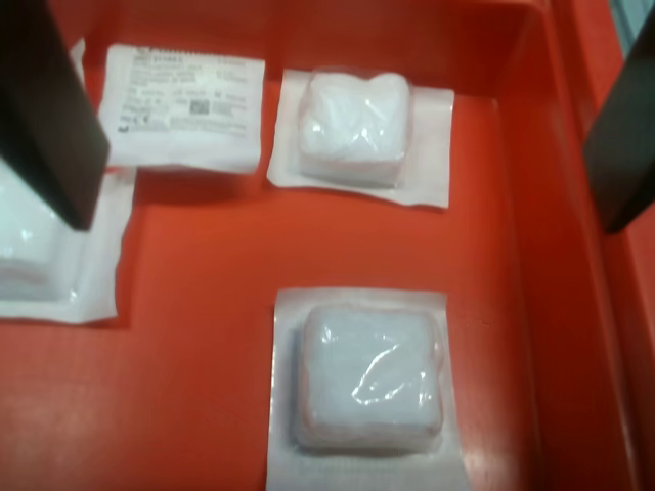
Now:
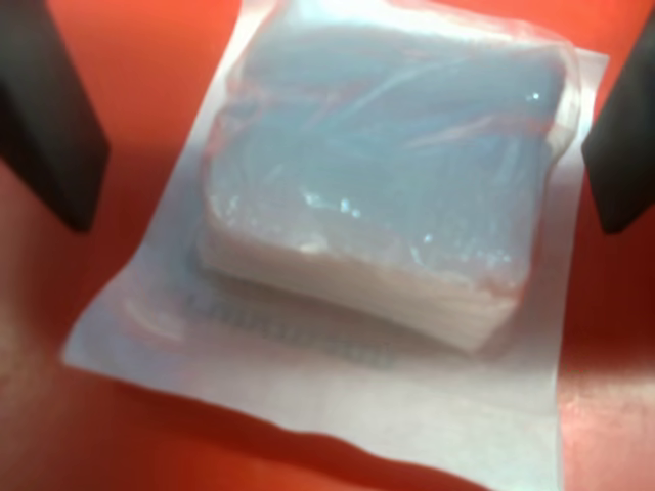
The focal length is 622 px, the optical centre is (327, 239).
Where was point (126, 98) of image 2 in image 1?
[234, 329]
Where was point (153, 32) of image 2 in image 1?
[245, 291]
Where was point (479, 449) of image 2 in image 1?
out of view
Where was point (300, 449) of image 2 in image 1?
out of view
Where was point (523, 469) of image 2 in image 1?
out of view
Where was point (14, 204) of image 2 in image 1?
[185, 384]
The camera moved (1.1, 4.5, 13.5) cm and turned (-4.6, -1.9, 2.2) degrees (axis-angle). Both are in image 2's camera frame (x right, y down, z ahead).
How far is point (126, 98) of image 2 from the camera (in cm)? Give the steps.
Same point in image 1: (234, 329)
Lens distortion: small
With the camera's turn undone = (234, 329) rotated by (4.6, 1.9, -2.2) degrees = (258, 281)
Disparity in y = 281 - 98 = 183 px
Pixels from centre = 281 - 239 = 42 px
Depth = (focal length * move down - pixels from centre * move ahead) / disparity = (622 * 4.5 - 42 * 13.5) / 183 = (2799 - 567) / 183 = 2232 / 183 = 12.2 cm
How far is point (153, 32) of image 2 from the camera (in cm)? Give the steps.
Same point in image 1: (245, 291)
Lens distortion: small
With the camera's turn undone = (245, 291) rotated by (4.6, 1.9, -2.2) degrees = (267, 244)
Disparity in y = 244 - 32 = 212 px
Pixels from centre = 244 - 239 = 5 px
Depth = (focal length * move down - pixels from centre * move ahead) / disparity = (622 * 4.5 - 5 * 13.5) / 212 = (2799 - 67.5) / 212 = 2731.5 / 212 = 12.9 cm
